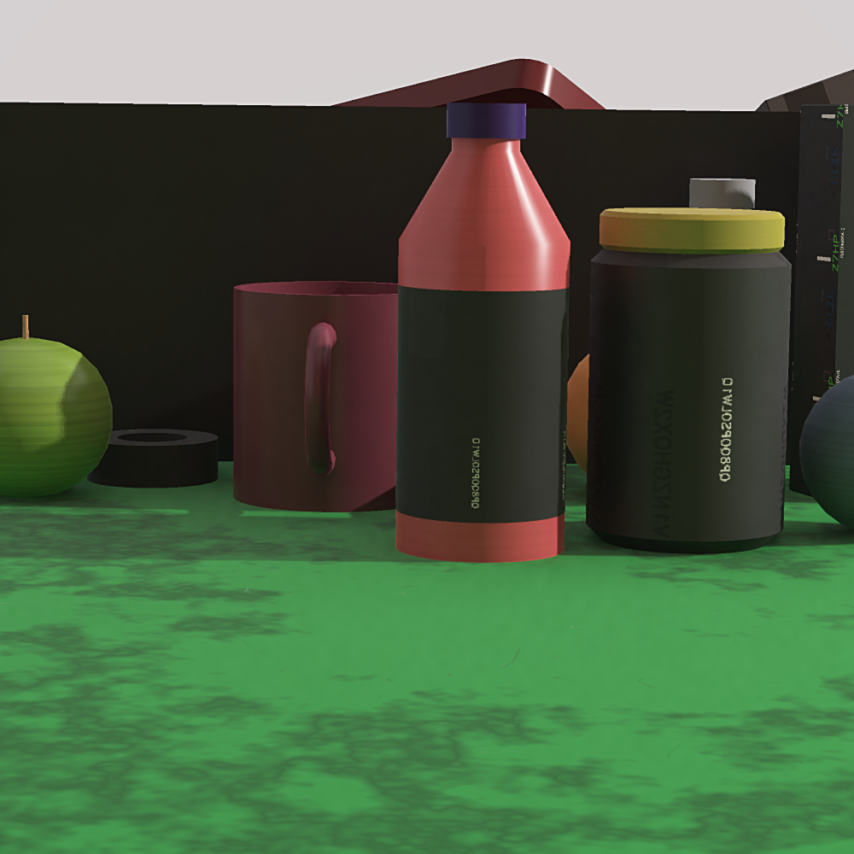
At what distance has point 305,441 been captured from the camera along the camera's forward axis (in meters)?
1.037

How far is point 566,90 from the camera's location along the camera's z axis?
4.398ft

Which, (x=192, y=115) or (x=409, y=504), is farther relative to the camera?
(x=192, y=115)

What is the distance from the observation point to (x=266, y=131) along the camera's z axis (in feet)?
3.835

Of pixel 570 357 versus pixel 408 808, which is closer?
pixel 408 808

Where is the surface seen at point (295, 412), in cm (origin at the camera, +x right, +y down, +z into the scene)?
(-5.5, -0.6, 103.7)

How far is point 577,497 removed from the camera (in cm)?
108.9

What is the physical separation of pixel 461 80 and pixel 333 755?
2.495ft

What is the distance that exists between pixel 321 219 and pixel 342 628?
1.328 ft

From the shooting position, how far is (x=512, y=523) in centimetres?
92.7

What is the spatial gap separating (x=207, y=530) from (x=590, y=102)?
46.2 centimetres

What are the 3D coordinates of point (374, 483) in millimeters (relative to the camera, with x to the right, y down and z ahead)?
(-22, 24, 1043)

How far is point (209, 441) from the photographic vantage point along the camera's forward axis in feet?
3.660

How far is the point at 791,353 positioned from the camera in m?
1.192

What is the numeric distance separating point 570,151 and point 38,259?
258 mm

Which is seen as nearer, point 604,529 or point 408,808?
point 408,808

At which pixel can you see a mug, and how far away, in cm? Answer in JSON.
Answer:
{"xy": [315, 395], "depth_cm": 99.7}

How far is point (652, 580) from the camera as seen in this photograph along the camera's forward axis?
2.940 ft

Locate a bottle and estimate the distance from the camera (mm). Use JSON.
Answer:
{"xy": [482, 354], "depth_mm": 917}
